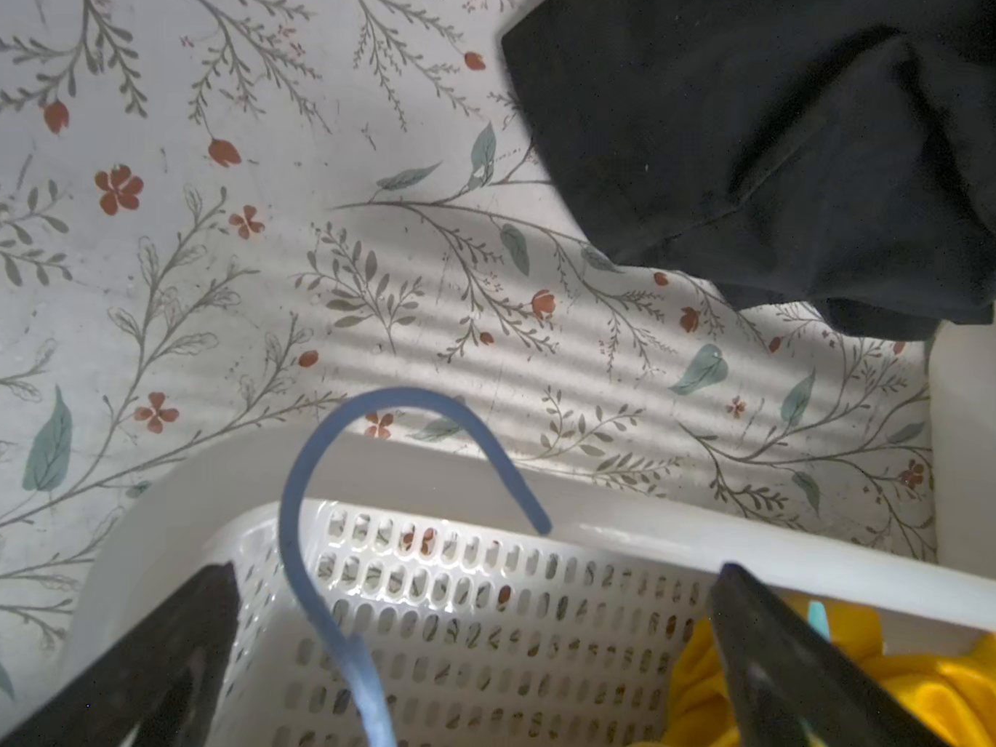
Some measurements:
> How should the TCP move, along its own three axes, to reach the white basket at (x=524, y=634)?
0.9 inches right, 5.0 inches down, 2.7 inches forward
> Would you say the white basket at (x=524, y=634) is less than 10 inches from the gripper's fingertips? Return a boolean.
True
